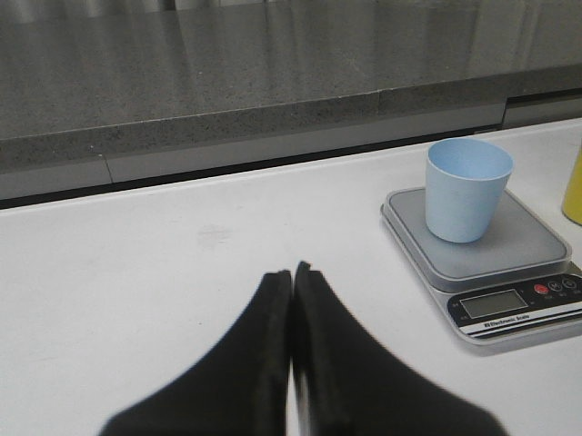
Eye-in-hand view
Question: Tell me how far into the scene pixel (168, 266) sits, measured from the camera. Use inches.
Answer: Seen from the camera, pixel (168, 266) lies at a depth of 19.1 in.

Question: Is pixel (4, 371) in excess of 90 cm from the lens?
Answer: No

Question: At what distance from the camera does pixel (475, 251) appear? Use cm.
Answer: Seen from the camera, pixel (475, 251) lies at a depth of 43.4 cm.

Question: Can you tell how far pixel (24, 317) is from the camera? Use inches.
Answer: Along the camera's viewing axis, pixel (24, 317) is 17.0 in out.

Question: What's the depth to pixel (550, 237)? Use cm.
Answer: The depth of pixel (550, 237) is 44.5 cm.

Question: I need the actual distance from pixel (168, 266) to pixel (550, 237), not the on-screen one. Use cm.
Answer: The Euclidean distance from pixel (168, 266) to pixel (550, 237) measures 39.3 cm.

